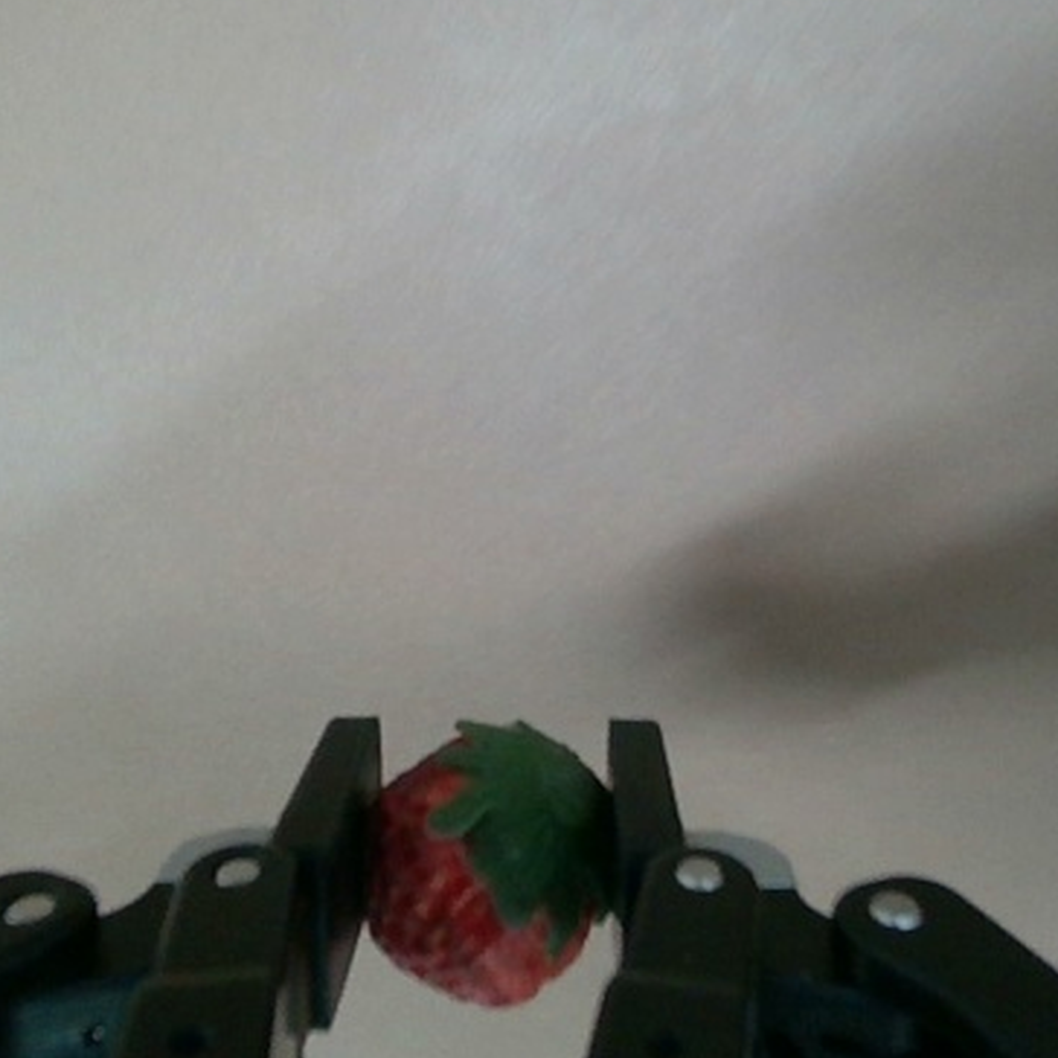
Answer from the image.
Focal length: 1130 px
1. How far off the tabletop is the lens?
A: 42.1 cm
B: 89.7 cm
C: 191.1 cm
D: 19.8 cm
D
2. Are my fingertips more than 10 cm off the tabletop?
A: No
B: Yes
A
